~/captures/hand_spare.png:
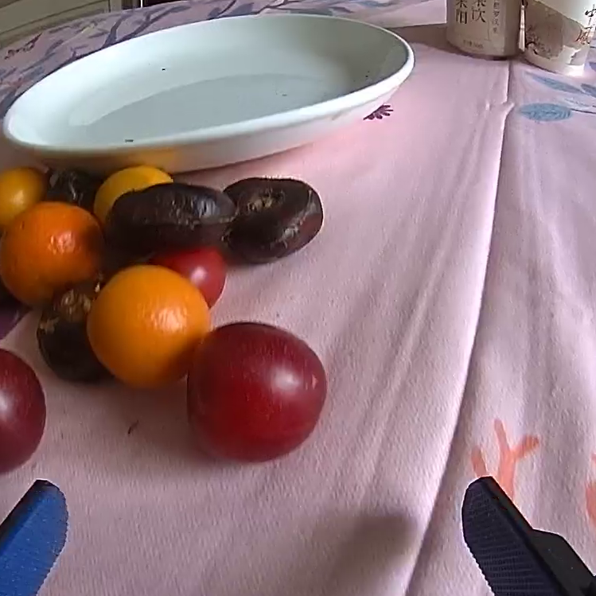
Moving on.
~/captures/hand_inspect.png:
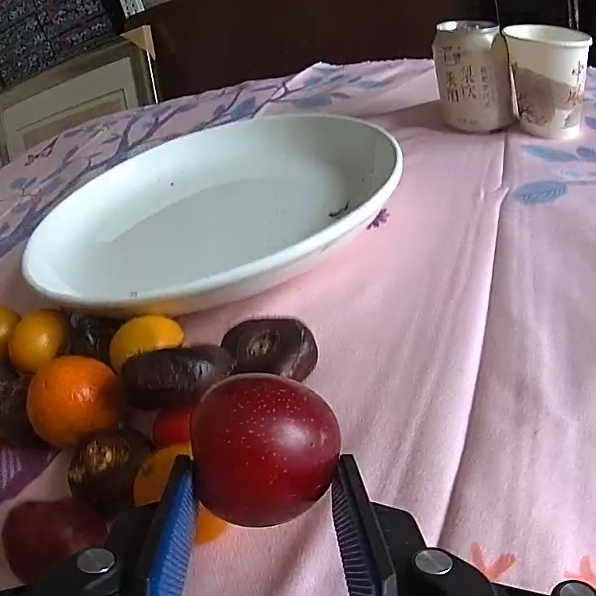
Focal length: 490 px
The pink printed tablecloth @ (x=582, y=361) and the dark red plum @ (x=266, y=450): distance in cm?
about 14.8 centimeters
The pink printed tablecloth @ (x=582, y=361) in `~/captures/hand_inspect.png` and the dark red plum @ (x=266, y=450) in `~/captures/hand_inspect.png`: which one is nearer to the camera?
the dark red plum
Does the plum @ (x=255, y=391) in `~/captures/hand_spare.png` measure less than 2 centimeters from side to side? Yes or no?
no
